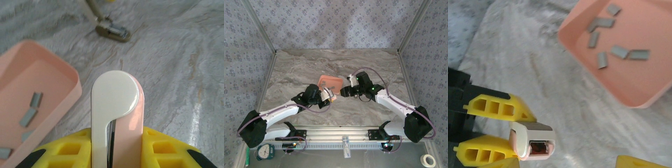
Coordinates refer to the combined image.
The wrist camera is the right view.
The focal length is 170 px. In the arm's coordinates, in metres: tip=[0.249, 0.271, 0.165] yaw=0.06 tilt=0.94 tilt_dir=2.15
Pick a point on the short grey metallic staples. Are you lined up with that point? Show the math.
Short grey metallic staples: at (618, 51)
Spot straight below the gripper: (637, 160)
Gap right in the image ≈ -0.001 m
Gap up in the image ≈ 0.147 m
Image right, in the arm's axes = (cos(yaw), sin(yaw)) = (cos(0.06), sin(0.06)) = (0.998, 0.060)
Image up, in the arm's axes = (-sin(yaw), cos(yaw)) = (-0.060, 0.998)
Move = gap right × image right + gap up × image up = -0.001 × (0.998, 0.060) + 0.147 × (-0.060, 0.998) = (-0.010, 0.147) m
Goal = tip + move = (0.249, 0.271) + (-0.010, 0.147) = (0.239, 0.418) m
Length of the move = √((-0.010)² + 0.147²) = 0.147 m
Lined up (within 0.02 m)? 0.147 ≥ 0.02, so no
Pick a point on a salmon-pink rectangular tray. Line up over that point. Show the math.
Salmon-pink rectangular tray: at (671, 32)
Spot straight below the gripper: (637, 160)
Gap right in the image ≈ 0.066 m
Gap up in the image ≈ 0.150 m
Image right, in the arm's axes = (cos(yaw), sin(yaw)) = (cos(0.06), sin(0.06)) = (0.998, 0.060)
Image up, in the arm's axes = (-sin(yaw), cos(yaw)) = (-0.060, 0.998)
Move = gap right × image right + gap up × image up = 0.066 × (0.998, 0.060) + 0.150 × (-0.060, 0.998) = (0.057, 0.154) m
Goal = tip + move = (0.249, 0.271) + (0.057, 0.154) = (0.306, 0.425) m
Length of the move = √(0.057² + 0.154²) = 0.164 m
Lined up before the move (within 0.02 m)? 0.164 ≥ 0.02, so no
